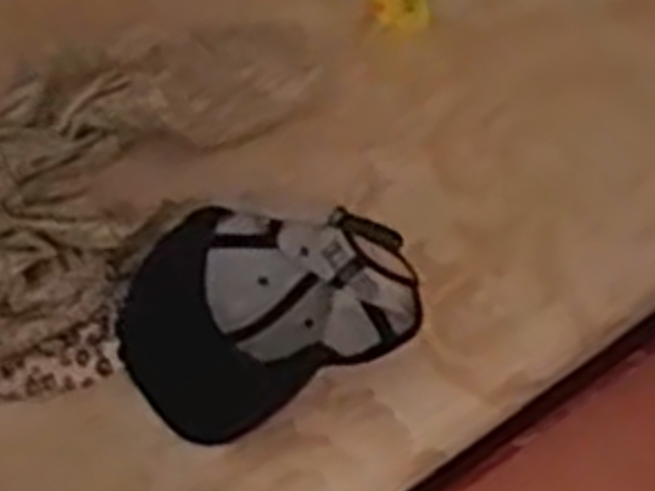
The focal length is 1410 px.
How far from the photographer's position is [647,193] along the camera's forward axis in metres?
1.422

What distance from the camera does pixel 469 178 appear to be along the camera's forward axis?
1.402 m

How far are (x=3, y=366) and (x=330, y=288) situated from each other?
0.297 meters

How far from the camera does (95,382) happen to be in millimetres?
1264

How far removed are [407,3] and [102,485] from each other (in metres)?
0.646

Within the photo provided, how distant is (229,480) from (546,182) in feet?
1.523

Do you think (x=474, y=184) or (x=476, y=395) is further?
(x=474, y=184)

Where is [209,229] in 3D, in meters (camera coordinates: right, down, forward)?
(-0.106, -0.015, 1.280)

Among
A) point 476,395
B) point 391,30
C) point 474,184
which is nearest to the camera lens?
point 476,395

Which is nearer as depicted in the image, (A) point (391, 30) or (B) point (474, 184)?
(B) point (474, 184)

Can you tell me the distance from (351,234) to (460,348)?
0.141 m

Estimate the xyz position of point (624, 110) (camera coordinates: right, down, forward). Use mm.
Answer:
(323, -146, 1506)

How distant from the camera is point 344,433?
46.79 inches

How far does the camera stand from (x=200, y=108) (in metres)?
1.467

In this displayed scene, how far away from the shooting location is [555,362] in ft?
4.152

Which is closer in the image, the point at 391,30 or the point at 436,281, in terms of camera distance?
the point at 436,281

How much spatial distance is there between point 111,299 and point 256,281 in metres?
0.131

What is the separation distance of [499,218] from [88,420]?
1.437 ft

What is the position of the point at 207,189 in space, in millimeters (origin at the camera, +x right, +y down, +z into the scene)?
(-124, -59, 1468)

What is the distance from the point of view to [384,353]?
1.222 meters

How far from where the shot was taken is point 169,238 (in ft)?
4.224

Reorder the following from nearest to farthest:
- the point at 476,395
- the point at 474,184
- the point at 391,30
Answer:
the point at 476,395 → the point at 474,184 → the point at 391,30

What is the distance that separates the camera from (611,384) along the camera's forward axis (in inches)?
53.31
